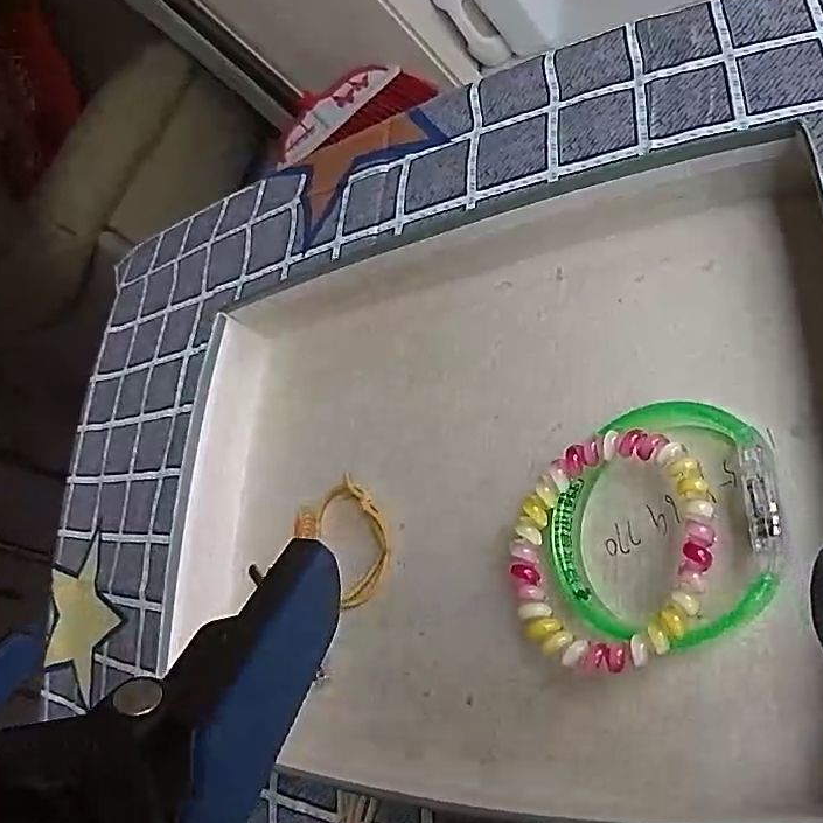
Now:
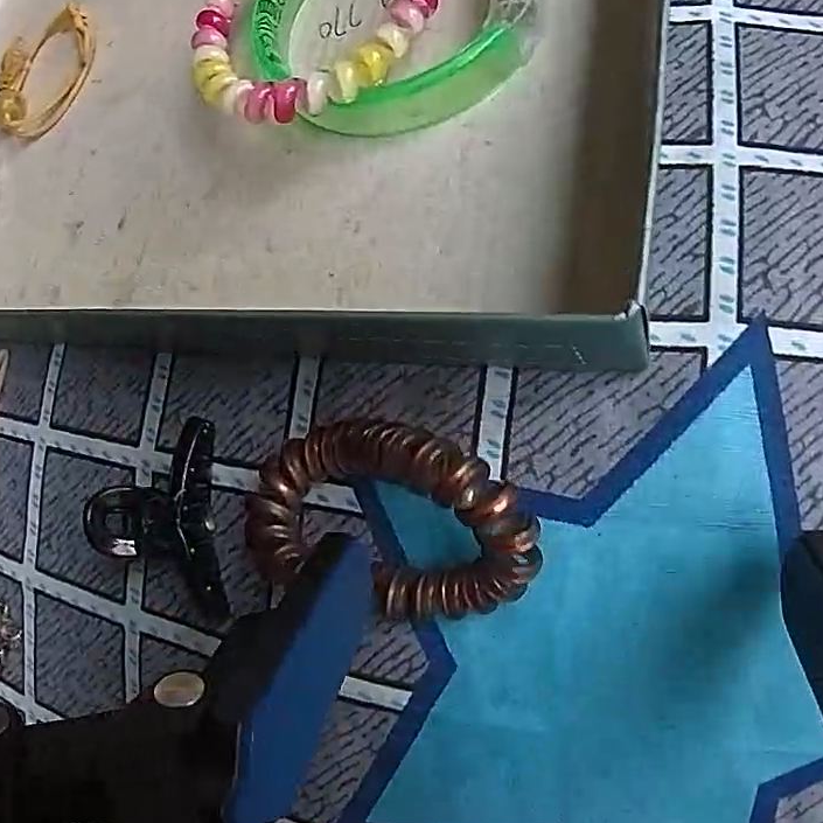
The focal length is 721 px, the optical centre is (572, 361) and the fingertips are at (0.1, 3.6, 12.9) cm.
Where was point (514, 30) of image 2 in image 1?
[775, 578]
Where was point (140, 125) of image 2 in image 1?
[459, 613]
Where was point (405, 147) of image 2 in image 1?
[700, 658]
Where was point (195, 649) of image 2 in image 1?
out of view
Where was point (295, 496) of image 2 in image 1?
out of view
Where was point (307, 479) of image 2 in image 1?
out of view
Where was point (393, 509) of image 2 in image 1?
out of view
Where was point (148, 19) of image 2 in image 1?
[432, 506]
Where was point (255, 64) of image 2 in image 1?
[567, 598]
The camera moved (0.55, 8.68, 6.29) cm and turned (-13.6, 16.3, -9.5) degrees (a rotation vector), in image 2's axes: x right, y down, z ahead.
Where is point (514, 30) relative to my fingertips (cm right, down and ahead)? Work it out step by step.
Same point in image 1: (775, 578)
Lens distortion: too large to triangulate
Depth by eye ≈ 14.2 cm
Right of the camera ≈ -1.2 cm
Down from the camera ≈ -7.1 cm
From the fingertips = (right, down, depth) - fingertips = (-1.2, -7.1, 14.2) - (0.1, 3.6, 12.9) = (-1.3, -10.7, 1.3) cm
If I closed now, would that point be between the fingertips? no
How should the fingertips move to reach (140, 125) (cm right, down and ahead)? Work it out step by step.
Same point in image 1: (459, 613)
Lens distortion: too large to triangulate
Depth by eye ≈ 17.0 cm
Right of the camera ≈ -12.3 cm
Down from the camera ≈ -6.7 cm
From the fingertips = (right, down, depth) - fingertips = (-12.3, -6.7, 17.0) - (0.1, 3.6, 12.9) = (-12.4, -10.3, 4.1) cm
If I closed now, would that point be between the fingertips? no
